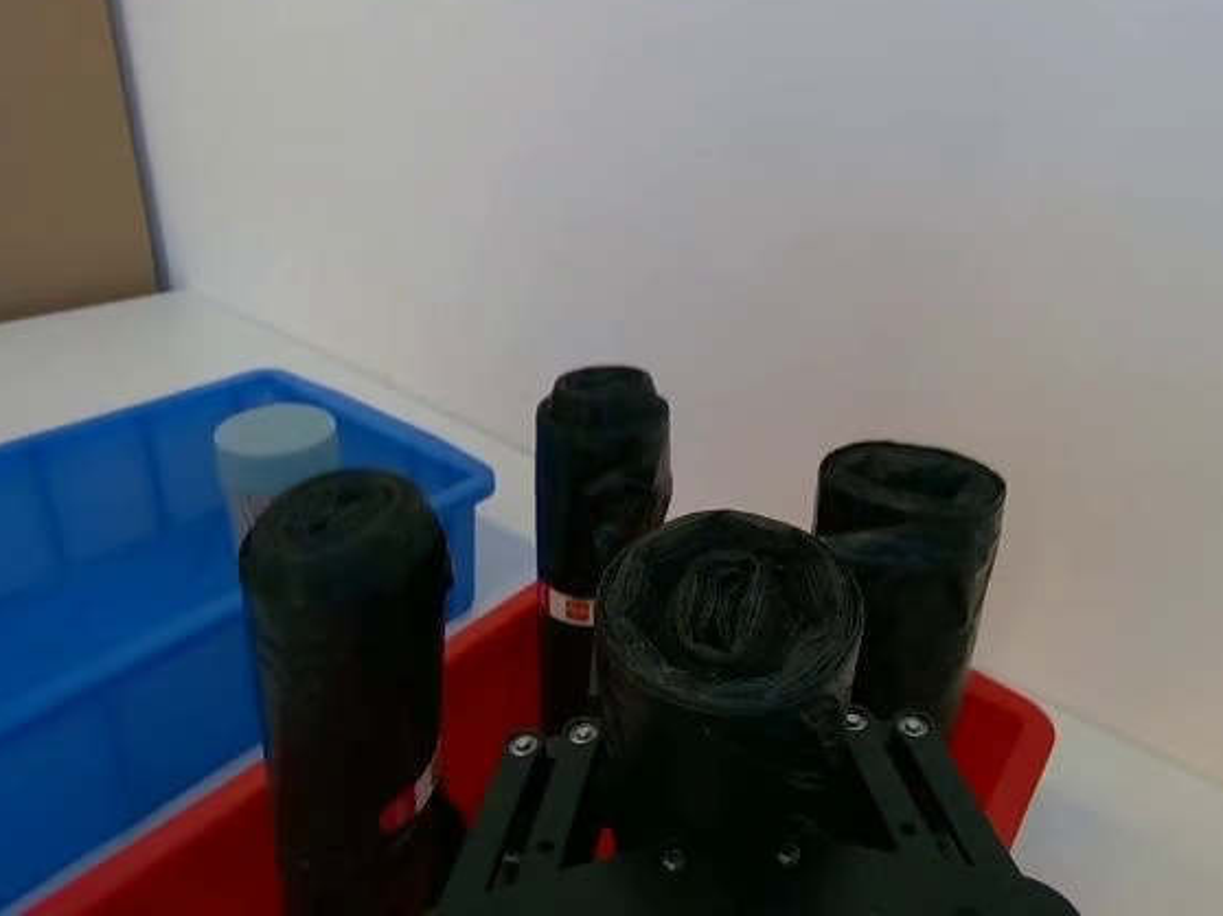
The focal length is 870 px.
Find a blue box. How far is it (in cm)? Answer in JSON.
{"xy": [121, 658], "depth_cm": 26.6}
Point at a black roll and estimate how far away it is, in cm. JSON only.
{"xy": [347, 566], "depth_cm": 17.0}
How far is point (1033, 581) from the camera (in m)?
0.369
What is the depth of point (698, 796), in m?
0.117
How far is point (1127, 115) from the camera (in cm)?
29.6
